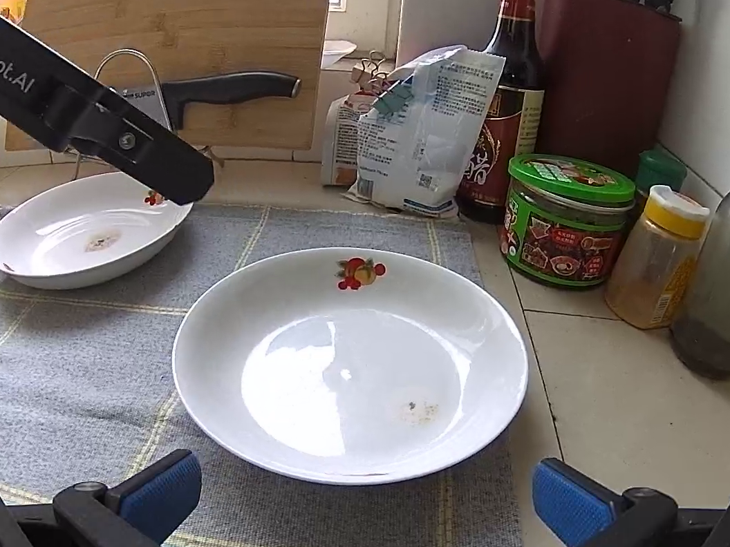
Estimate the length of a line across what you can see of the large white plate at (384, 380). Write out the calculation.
Actual size ≈ 17.2 cm
Edge pixels: (172, 366), (527, 366)
Apparent size = 527 - 172 = 355 px
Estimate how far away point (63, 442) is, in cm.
22.7
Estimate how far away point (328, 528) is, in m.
0.209
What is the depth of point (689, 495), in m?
0.227
